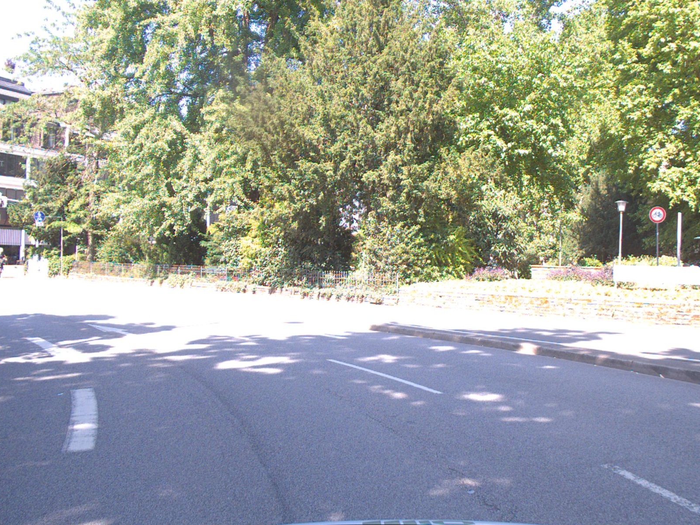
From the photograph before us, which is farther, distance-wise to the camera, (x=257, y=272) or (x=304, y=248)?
(x=257, y=272)

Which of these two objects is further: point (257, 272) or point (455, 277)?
point (257, 272)

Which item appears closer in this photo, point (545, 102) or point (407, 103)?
point (407, 103)

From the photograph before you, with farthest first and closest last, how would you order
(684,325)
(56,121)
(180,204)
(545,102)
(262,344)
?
(56,121) > (180,204) > (545,102) > (684,325) > (262,344)

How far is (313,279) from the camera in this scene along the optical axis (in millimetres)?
25933

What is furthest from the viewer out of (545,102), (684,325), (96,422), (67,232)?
(67,232)

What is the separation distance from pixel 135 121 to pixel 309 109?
9.97 m

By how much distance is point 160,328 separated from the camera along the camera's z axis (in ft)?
49.5

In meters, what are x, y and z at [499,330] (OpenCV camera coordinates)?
(3.07, 1.33, 14.41)

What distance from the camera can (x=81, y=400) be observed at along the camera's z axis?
7690 mm

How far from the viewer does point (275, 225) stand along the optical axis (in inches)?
1101

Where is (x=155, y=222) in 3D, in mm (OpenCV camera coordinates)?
(-8965, -1777, 32978)

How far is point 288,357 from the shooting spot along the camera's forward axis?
10.8 metres

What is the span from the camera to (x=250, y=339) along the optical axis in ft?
43.2

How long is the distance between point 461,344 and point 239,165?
19003 millimetres

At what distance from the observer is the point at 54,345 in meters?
12.5

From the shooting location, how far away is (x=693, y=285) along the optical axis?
713 inches

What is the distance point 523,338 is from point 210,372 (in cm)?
619

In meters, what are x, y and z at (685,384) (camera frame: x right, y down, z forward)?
(4.15, 1.45, 8.59)

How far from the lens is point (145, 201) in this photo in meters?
33.5

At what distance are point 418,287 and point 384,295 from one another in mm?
1398

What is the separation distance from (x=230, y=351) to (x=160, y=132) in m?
21.5

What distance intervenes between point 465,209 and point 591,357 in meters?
13.8
